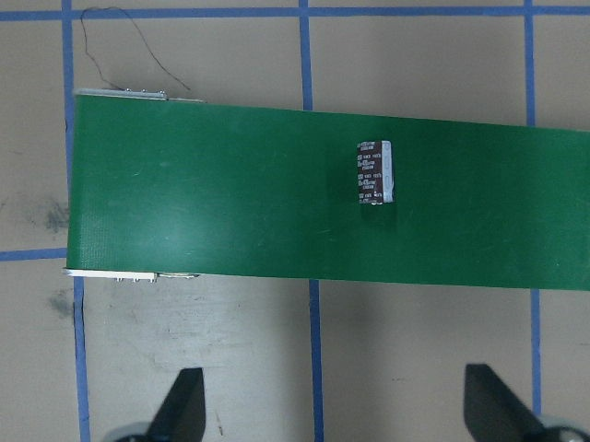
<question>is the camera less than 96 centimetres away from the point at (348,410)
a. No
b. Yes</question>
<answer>b</answer>
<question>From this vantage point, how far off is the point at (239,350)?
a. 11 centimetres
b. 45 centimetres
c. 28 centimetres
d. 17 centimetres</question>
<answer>b</answer>
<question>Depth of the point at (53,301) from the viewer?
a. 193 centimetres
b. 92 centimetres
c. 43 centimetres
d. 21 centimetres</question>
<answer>c</answer>
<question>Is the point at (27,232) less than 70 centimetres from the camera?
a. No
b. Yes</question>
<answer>b</answer>
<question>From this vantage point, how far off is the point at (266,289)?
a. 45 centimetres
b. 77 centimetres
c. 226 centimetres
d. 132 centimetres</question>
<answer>a</answer>
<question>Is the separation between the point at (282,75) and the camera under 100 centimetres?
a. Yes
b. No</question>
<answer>a</answer>
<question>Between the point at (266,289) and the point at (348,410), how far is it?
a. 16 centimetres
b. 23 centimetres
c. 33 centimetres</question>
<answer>a</answer>
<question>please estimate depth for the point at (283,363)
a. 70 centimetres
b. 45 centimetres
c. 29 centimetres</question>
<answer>b</answer>
